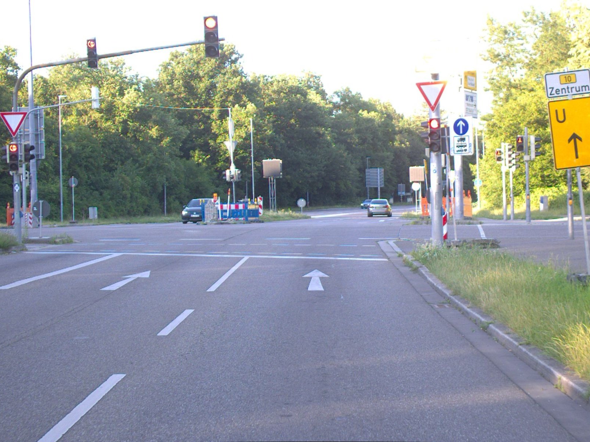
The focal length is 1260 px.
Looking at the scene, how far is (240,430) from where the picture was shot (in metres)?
8.11

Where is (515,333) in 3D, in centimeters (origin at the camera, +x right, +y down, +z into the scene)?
(225, 114, 1285)

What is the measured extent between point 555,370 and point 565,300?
12.6ft

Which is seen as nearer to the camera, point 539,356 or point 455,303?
point 539,356

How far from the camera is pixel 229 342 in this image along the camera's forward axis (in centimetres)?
1297

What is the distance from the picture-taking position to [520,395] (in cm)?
953

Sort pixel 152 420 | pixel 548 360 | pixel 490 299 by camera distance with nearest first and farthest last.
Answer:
pixel 152 420
pixel 548 360
pixel 490 299

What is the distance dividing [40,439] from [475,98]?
50232 millimetres

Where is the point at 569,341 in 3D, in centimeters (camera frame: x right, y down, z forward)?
(229, 101, 1052)

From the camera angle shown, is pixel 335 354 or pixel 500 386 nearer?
pixel 500 386

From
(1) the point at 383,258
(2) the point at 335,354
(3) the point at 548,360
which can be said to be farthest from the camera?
(1) the point at 383,258

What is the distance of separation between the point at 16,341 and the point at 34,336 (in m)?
0.46

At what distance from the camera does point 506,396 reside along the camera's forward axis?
9455 millimetres

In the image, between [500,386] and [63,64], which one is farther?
[63,64]

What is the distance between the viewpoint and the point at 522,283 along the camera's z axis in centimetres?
1641

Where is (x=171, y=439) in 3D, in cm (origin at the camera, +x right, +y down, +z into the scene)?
(-76, 134, 779)

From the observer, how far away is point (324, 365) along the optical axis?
11.1 metres

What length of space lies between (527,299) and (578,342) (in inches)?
137

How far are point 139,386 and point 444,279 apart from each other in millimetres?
11866

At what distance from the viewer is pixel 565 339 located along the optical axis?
1073 centimetres

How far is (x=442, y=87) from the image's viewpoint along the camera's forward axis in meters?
30.0

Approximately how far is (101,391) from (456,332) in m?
5.15

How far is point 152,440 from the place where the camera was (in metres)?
7.73
